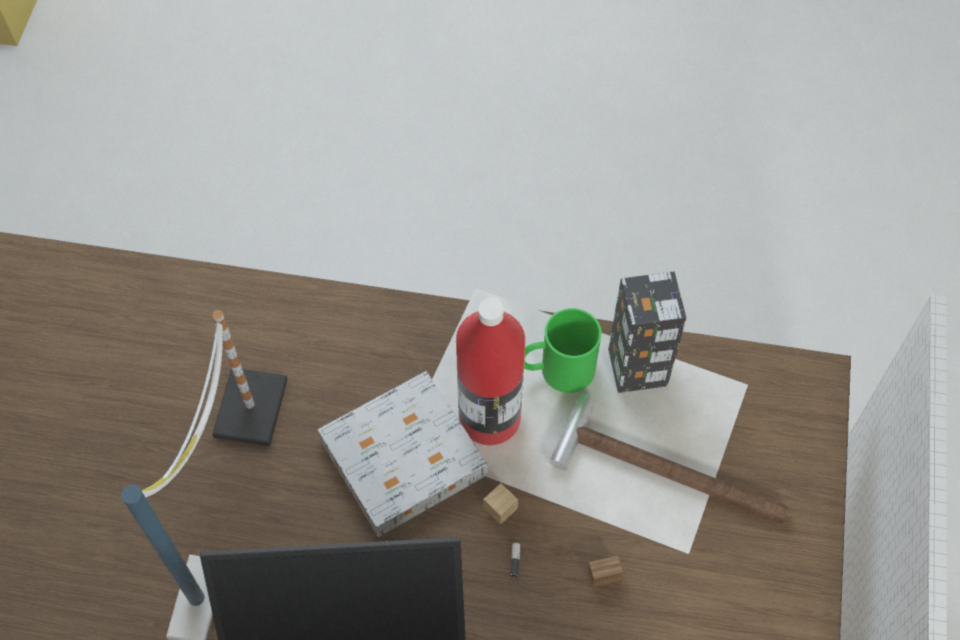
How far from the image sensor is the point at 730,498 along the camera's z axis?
70.89 inches

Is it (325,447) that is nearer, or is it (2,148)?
(325,447)

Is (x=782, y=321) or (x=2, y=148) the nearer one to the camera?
(x=782, y=321)

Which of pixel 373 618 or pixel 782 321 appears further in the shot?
pixel 782 321

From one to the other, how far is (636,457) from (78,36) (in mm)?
1826

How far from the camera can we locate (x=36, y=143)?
2.865 meters

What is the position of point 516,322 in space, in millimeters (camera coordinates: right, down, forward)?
(46, 3, 1674)

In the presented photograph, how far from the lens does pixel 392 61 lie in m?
2.972

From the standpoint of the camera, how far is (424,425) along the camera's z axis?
1.833 meters

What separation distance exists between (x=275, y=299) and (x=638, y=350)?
0.553m

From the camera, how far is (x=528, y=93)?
9.605ft

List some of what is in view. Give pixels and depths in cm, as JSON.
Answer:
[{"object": "mug", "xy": [571, 341], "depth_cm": 192.1}, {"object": "bottle", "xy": [490, 373], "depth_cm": 166.5}]

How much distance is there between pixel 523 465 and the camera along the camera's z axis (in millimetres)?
1847

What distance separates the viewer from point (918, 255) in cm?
272.5

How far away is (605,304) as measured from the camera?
2671 mm

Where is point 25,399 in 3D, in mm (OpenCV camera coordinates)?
(-646, 113, 1898)

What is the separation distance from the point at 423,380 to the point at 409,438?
0.090m

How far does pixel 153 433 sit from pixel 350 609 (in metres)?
0.416
